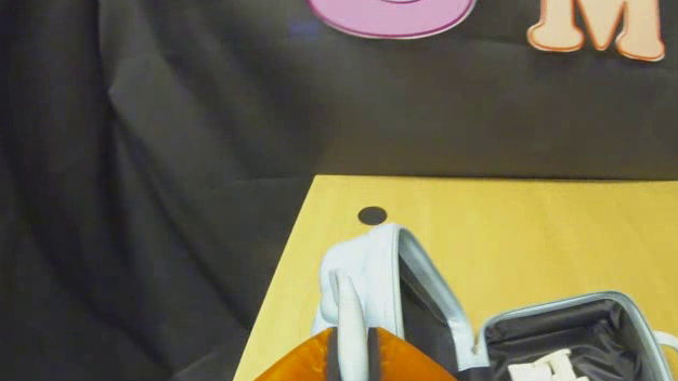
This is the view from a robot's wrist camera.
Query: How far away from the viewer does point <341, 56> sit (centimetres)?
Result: ~55.3 centimetres
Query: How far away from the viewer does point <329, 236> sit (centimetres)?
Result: ~58.9 centimetres
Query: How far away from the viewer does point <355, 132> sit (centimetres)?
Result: ~65.6 centimetres
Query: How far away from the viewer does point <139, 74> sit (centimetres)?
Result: ~56.6 centimetres
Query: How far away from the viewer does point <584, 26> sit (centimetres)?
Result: ~42.8 centimetres
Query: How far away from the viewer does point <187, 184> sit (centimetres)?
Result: ~71.2 centimetres
